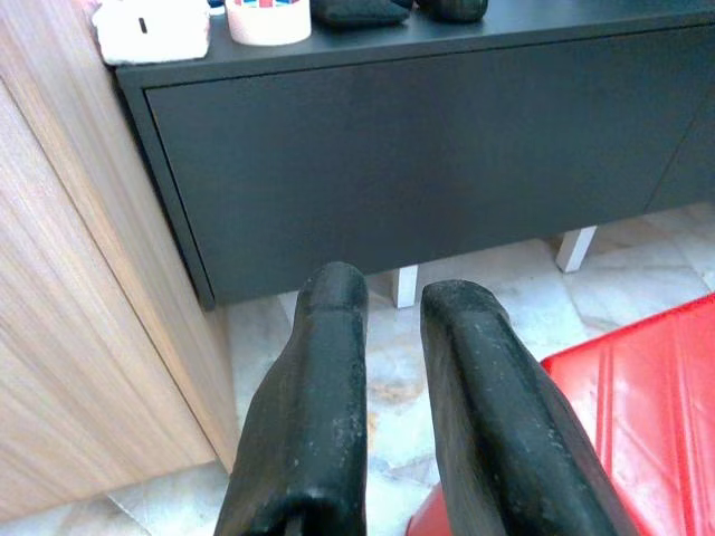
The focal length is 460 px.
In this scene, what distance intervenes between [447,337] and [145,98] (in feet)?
1.525

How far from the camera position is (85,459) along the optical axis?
0.526m

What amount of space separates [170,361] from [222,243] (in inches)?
6.95

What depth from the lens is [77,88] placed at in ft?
1.115

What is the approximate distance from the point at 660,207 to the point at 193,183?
2.583 feet

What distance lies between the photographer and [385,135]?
0.550 m

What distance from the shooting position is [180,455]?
22.84 inches

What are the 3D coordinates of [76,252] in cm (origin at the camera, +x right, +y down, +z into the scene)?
(-21.5, -1.2, 34.4)

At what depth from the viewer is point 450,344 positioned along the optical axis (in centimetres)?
7.3

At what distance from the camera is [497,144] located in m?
0.610

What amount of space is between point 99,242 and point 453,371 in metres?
0.352

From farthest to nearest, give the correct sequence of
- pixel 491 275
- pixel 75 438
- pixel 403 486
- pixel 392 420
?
1. pixel 491 275
2. pixel 392 420
3. pixel 403 486
4. pixel 75 438

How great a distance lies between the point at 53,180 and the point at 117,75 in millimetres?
171

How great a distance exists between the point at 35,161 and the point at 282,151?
268 mm

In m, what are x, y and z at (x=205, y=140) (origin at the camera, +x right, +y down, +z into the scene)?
(-0.166, -0.137, 0.487)

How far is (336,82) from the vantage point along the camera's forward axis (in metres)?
0.489

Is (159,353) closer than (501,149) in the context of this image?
Yes

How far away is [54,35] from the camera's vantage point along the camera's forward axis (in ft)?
1.045

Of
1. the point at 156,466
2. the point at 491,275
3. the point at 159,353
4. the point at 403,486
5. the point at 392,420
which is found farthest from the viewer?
the point at 491,275

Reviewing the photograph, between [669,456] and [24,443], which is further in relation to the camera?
[24,443]

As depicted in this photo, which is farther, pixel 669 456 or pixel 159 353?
pixel 159 353

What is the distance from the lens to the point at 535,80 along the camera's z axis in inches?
22.14

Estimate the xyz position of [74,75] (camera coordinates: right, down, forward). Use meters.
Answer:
(-0.214, -0.144, 0.338)
